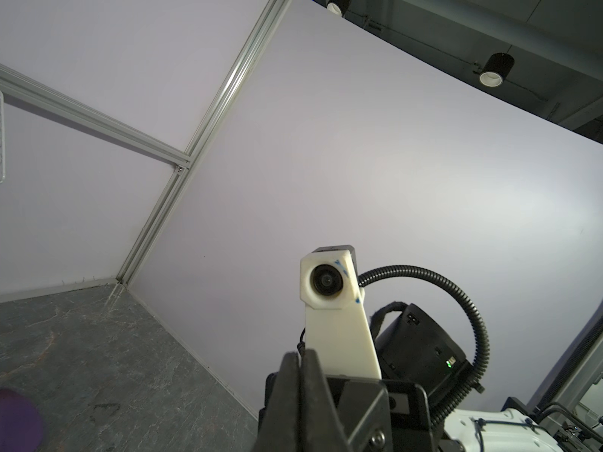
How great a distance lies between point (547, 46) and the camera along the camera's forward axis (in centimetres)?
160.5

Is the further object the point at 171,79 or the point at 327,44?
the point at 327,44

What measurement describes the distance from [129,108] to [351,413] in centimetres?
65.3

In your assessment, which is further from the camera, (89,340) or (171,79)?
(171,79)

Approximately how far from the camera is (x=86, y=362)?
0.486 meters

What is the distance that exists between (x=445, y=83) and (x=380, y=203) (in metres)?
0.316

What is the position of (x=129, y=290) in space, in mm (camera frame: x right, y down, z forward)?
(-534, 186, 773)

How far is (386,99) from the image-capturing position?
2.164 ft

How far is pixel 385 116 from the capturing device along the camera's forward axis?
0.659 meters

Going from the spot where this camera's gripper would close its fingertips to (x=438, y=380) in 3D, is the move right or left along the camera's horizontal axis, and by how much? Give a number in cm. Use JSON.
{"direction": "right", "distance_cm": 10.9}

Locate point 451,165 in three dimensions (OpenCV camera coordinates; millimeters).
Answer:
(365, -137, 628)

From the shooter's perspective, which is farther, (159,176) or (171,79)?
(159,176)

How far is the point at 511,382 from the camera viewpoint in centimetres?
58.8

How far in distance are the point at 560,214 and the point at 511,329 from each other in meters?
0.266

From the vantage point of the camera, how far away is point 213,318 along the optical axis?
721 millimetres

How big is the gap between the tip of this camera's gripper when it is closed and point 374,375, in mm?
79

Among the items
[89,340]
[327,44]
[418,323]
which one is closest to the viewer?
[418,323]

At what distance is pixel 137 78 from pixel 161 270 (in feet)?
1.599

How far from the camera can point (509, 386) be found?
0.589 metres

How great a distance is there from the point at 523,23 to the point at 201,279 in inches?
92.02

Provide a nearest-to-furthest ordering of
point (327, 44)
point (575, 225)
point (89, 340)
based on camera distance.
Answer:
point (89, 340) → point (575, 225) → point (327, 44)

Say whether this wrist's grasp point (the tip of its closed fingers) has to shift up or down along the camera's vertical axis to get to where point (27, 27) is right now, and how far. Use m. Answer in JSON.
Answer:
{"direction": "up", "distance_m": 0.314}

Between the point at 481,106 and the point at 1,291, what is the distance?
1.119 m

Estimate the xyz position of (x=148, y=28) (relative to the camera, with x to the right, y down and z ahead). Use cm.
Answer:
(-29.8, -35.9, 48.1)

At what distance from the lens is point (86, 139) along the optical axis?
19.68 inches

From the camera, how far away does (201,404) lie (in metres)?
0.561

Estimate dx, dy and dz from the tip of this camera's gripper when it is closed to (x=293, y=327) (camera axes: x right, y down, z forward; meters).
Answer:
(-0.020, 0.203, 0.588)
